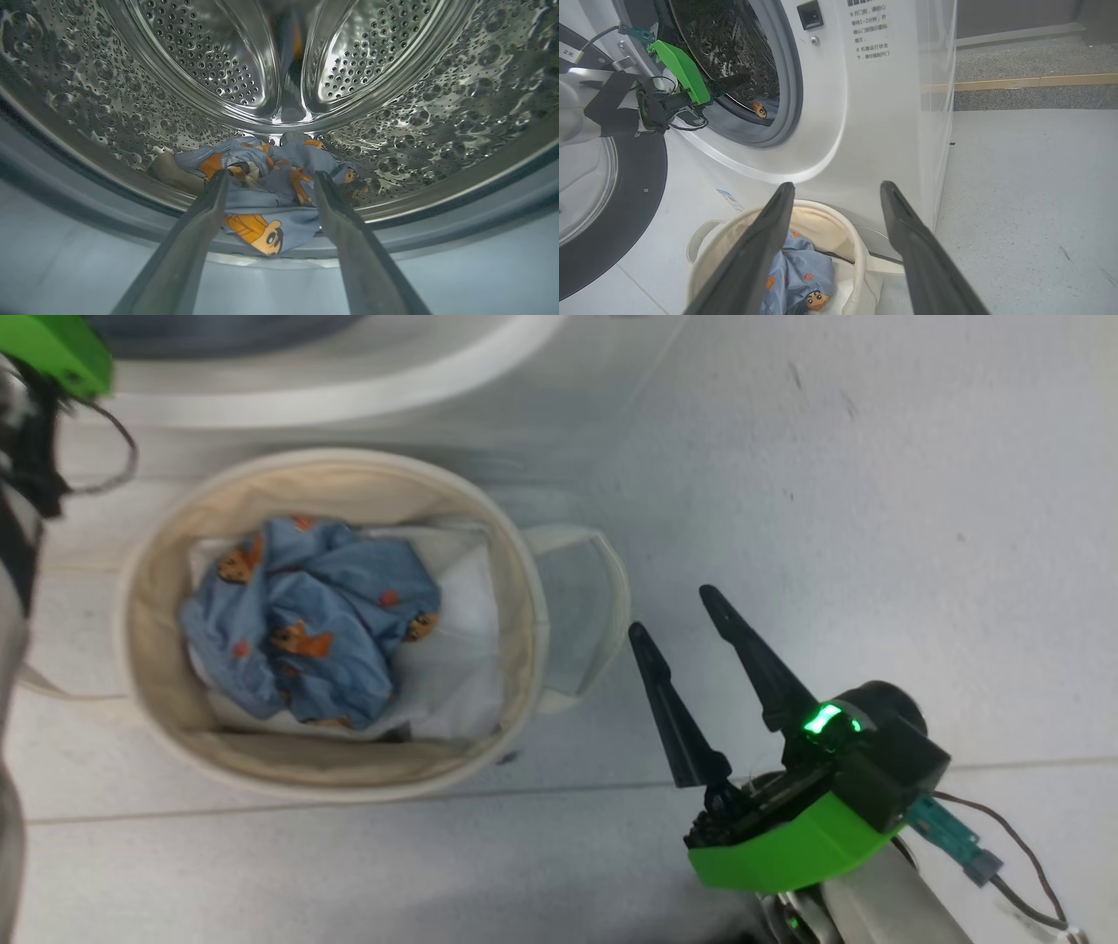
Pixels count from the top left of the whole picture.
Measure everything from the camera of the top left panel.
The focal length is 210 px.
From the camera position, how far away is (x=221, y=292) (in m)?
0.15

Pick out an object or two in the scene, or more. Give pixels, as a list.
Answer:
- clothes [266,205]

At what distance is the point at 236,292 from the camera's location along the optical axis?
154 mm

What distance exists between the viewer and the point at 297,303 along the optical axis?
0.501 ft
